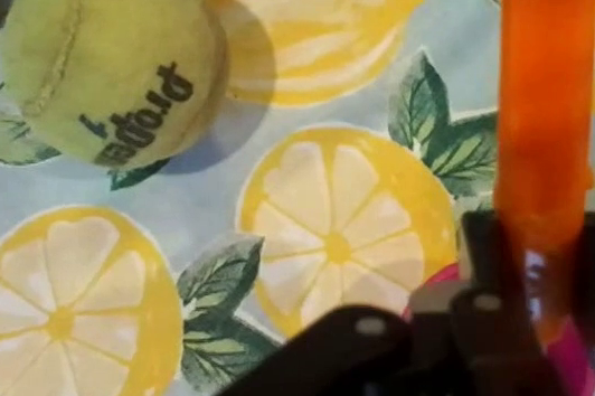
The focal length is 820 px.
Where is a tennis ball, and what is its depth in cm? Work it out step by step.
Location: (111, 41)
Opposite edges: (1, 58), (226, 58)
Apparent size = 226 - 1 = 225 px
Physical size ≈ 6.2 cm
Depth = focal length · physical size / apparent size = 820 · 6.2 / 225 = 22.6 cm
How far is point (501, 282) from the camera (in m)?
0.136
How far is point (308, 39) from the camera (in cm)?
29.0
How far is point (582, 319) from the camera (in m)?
0.156
